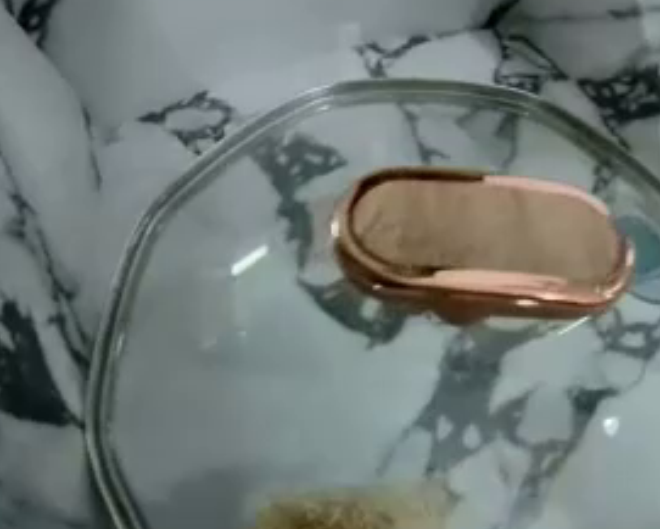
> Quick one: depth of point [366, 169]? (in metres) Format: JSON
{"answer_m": 0.200}
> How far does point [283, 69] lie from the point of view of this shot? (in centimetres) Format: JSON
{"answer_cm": 26.1}
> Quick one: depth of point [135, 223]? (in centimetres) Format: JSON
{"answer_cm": 19.7}
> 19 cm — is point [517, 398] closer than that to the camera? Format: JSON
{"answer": true}
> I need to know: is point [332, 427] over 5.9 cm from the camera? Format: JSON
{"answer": true}
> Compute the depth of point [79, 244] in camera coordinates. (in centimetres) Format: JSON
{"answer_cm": 17.4}
